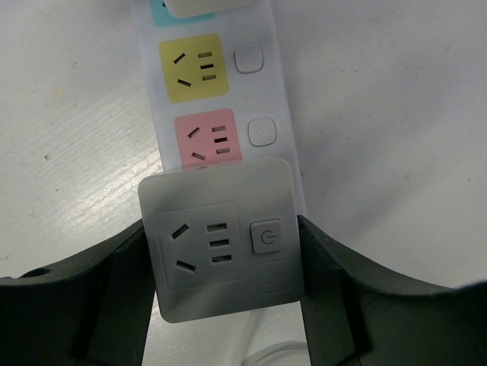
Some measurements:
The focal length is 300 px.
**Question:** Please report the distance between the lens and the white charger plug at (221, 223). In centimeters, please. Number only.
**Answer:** 11.4

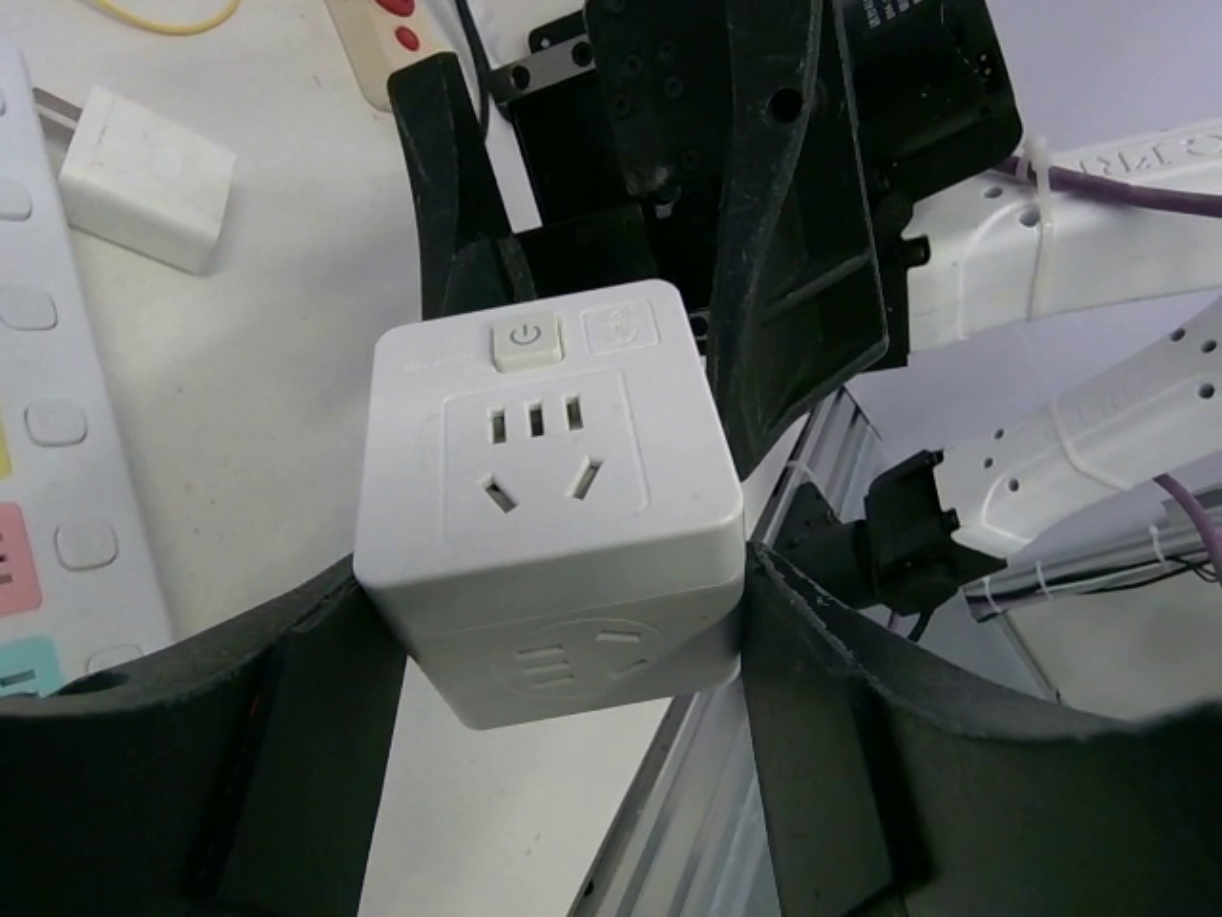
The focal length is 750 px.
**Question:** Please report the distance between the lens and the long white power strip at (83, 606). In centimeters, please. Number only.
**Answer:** 22.7

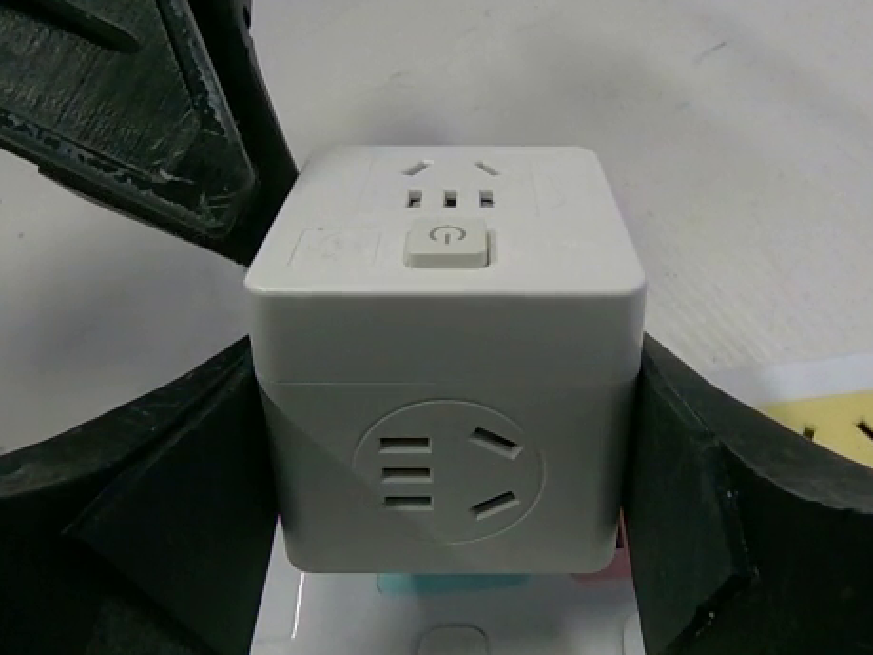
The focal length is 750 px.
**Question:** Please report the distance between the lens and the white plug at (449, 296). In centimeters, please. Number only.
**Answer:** 10.1

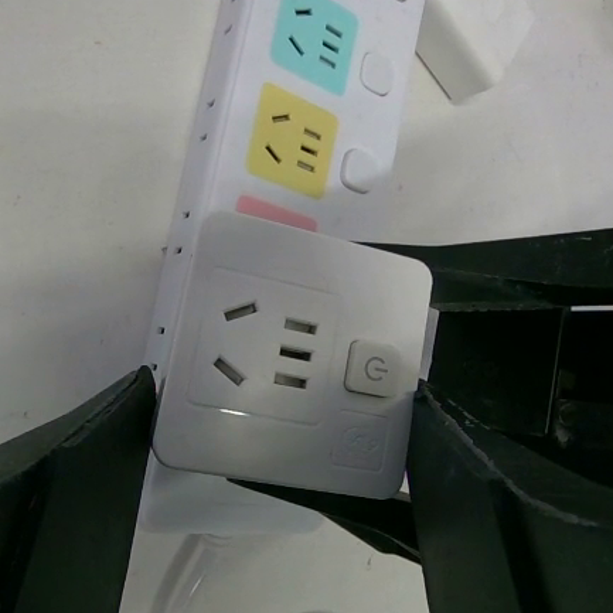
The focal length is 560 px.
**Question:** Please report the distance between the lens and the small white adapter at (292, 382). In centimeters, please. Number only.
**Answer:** 13.3

